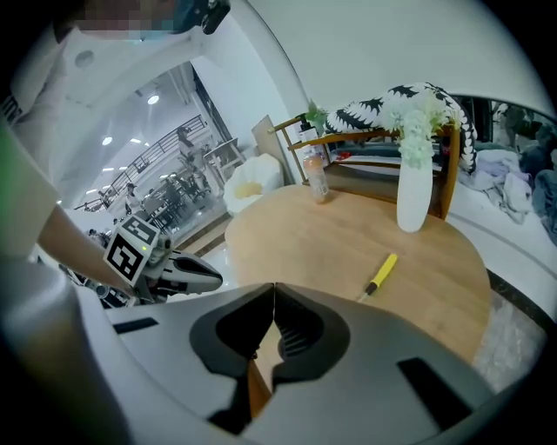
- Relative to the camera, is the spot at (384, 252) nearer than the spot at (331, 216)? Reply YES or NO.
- YES.
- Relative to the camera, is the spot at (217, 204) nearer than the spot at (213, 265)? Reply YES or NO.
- NO.
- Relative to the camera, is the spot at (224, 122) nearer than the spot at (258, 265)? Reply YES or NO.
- NO.
